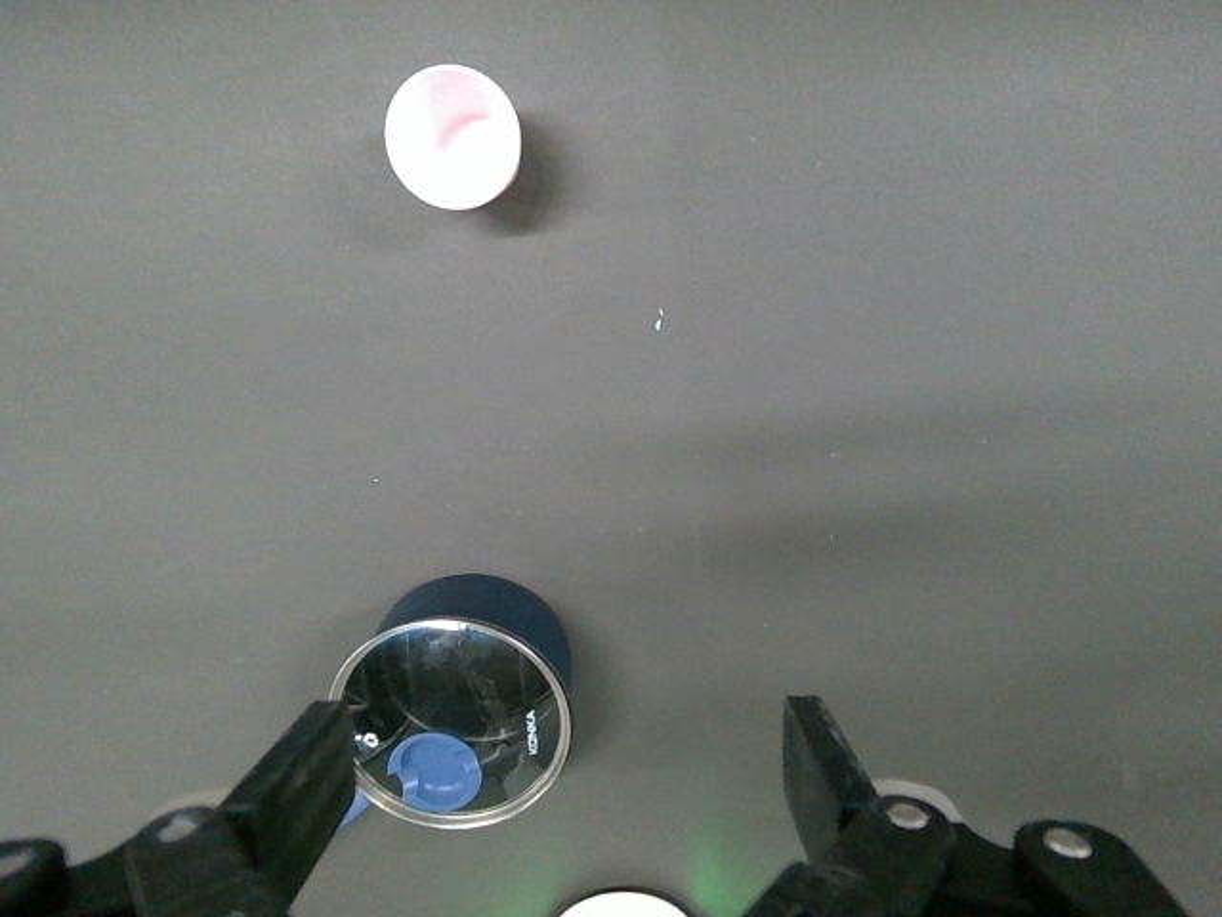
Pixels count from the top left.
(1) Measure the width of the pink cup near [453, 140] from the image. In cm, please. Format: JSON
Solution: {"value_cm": 7.6}
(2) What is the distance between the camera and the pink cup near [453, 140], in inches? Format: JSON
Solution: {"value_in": 18.4}
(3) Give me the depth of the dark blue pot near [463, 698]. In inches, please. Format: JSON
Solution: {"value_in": 20.4}
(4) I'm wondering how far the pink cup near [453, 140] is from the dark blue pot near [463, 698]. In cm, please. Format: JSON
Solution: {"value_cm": 37.3}
